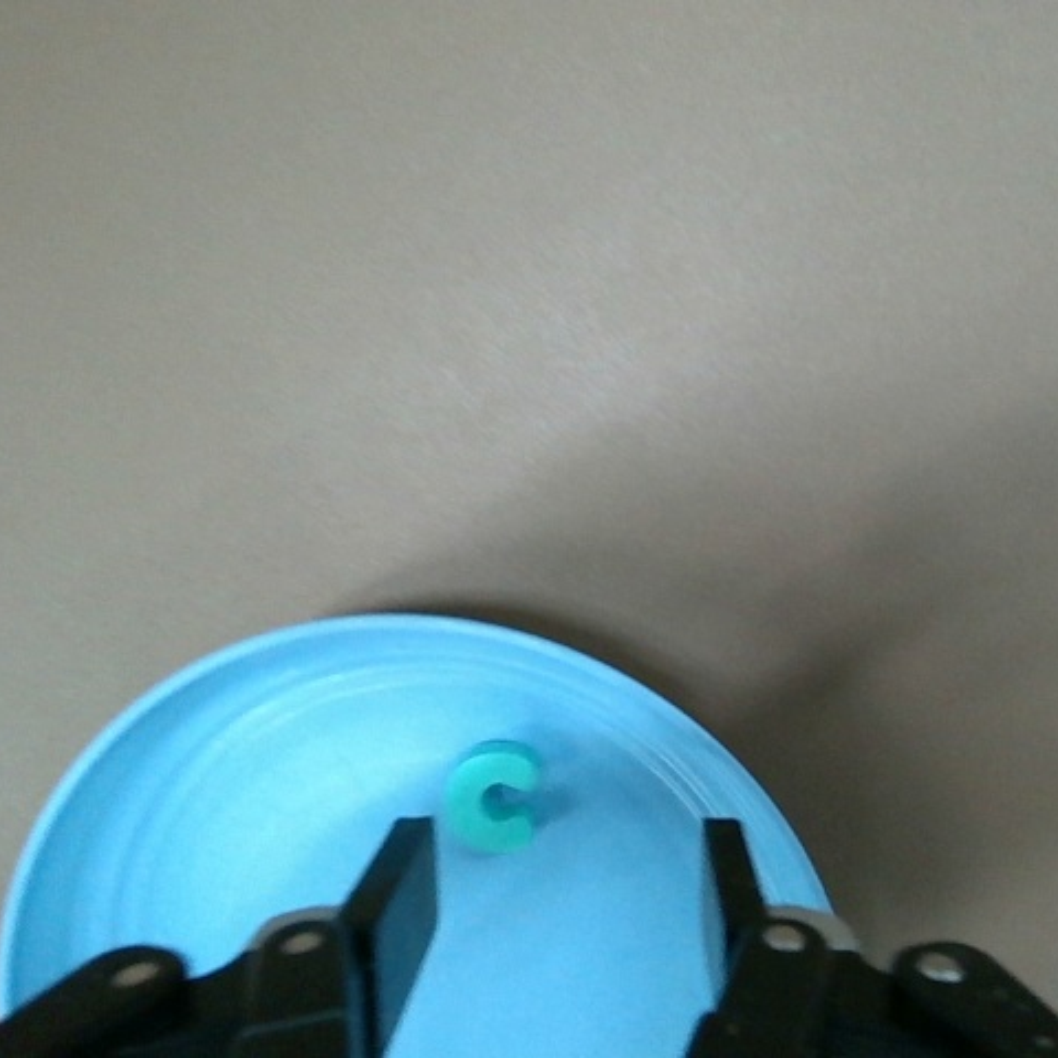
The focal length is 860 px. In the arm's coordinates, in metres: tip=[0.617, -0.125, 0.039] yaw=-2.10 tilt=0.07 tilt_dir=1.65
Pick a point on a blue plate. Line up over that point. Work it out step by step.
Blue plate: pixel (232, 803)
Where the gripper would land: (586, 778)
Error right in the picture ≈ -0.087 m
Error up in the picture ≈ -0.007 m
Picture right, in the arm's axes = (cos(yaw), sin(yaw)) = (cos(-2.10), sin(-2.10)) = (-0.505, -0.863)
Picture up, in the arm's axes = (-sin(yaw), cos(yaw)) = (0.863, -0.505)
Move = error right * picture right + error up * picture up = -0.087 * (-0.505, -0.863) + (-0.007) * (0.863, -0.505) = (0.038, 0.079) m
Goal = tip + move = (0.617, -0.125) + (0.038, 0.079) = (0.655, -0.046) m
Length of the move = sqrt(0.038^2 + 0.079^2) = 0.088 m
Already lined up (within 0.02 m)? 0.088 >= 0.02, so no
